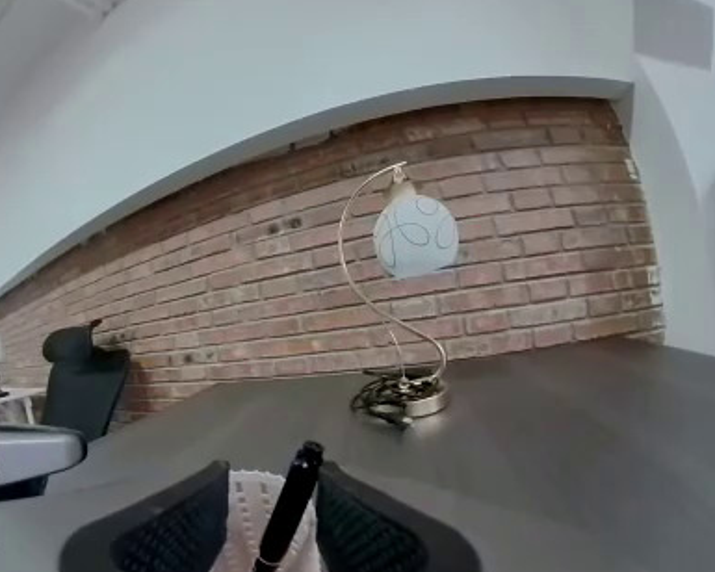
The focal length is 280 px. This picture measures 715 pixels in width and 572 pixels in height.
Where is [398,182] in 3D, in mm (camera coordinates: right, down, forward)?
(71, -170, 476)

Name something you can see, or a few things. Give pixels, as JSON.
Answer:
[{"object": "black marker", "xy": [286, 517]}]

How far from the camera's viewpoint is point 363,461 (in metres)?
0.302

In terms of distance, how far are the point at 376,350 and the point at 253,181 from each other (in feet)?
2.061

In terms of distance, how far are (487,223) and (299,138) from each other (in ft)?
1.807

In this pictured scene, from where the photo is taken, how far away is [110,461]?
0.877 ft

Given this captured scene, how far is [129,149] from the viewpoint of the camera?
0.737 m

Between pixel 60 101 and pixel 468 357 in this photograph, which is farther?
pixel 60 101

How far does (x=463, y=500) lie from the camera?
216mm

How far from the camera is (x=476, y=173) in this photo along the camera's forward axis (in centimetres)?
76.2

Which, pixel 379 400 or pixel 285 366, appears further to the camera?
pixel 285 366

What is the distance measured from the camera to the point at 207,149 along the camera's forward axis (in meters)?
0.698

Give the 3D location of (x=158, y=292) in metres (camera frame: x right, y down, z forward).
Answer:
(-0.704, 0.006, 0.838)

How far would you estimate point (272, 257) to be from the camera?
801 mm

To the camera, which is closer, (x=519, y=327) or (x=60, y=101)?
(x=519, y=327)

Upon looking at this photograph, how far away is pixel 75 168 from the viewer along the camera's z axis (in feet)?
2.537

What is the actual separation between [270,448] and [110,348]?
3.400 ft

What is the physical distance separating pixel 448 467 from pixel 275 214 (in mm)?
755
